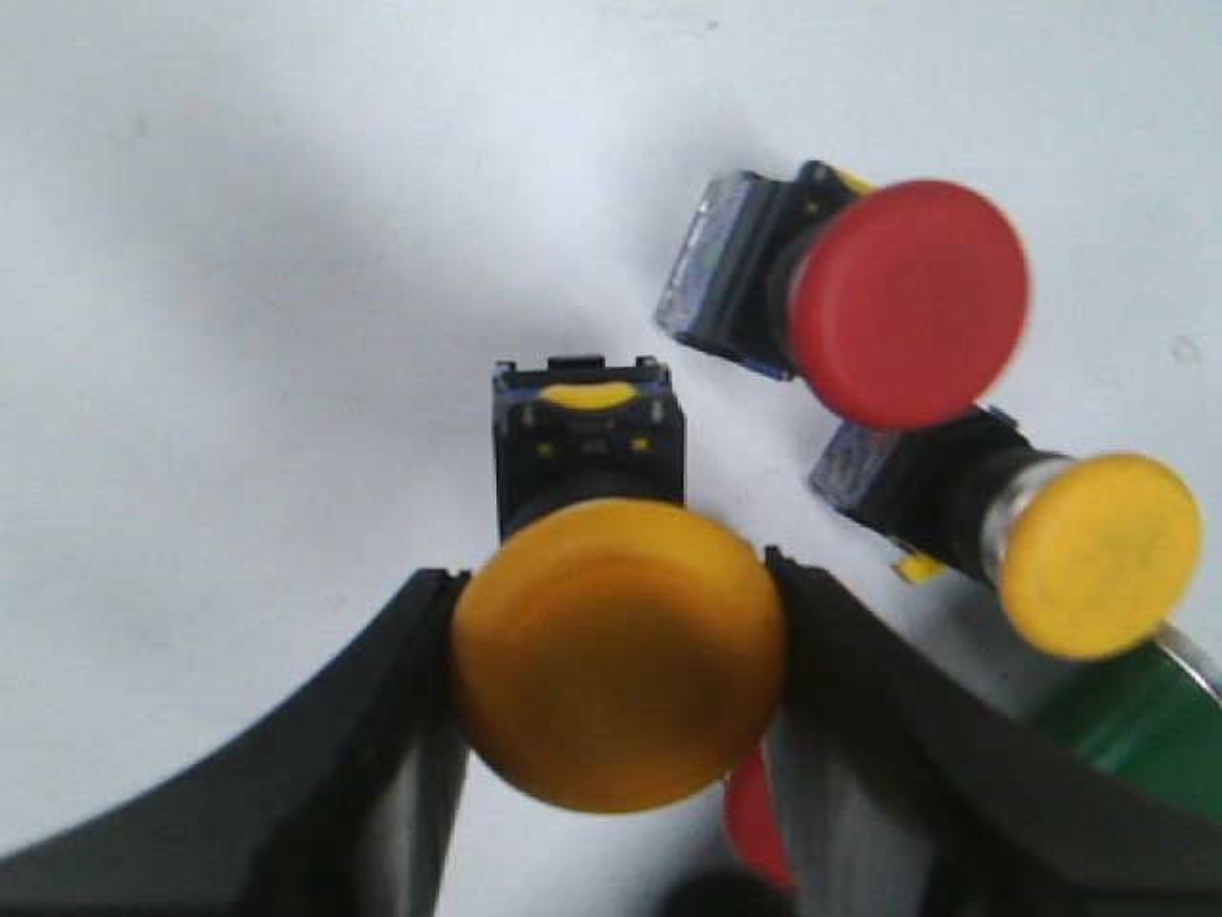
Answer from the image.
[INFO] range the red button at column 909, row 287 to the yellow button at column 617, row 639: 7.0 centimeters
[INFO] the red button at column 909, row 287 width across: 3.7 centimeters
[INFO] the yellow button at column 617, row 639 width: 3.8 centimeters
